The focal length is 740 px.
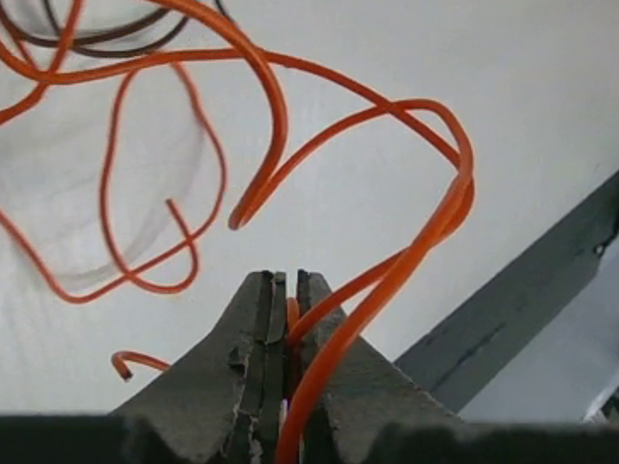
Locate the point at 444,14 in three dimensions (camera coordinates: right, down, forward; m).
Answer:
(0.050, -0.081, 0.273)

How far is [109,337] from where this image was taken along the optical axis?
22.2 centimetres

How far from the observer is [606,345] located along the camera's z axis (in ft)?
2.833

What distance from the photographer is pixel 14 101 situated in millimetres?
160

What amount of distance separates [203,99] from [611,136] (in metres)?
0.381

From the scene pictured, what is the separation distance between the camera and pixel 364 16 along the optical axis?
237 mm

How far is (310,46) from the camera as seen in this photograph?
0.738 feet

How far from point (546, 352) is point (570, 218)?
18.8 centimetres

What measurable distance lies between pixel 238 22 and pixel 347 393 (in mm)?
138

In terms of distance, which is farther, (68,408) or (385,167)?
(385,167)

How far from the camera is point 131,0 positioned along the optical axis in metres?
0.169

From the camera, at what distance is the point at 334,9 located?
225 mm

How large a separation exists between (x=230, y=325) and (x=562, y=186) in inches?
15.86

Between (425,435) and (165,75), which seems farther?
(165,75)

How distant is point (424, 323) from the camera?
40.9 centimetres

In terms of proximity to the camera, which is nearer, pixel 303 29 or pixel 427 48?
pixel 303 29

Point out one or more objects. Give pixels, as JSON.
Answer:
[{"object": "orange cable", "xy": [279, 133]}]

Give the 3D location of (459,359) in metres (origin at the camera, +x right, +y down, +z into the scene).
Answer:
(0.098, 0.083, 0.487)
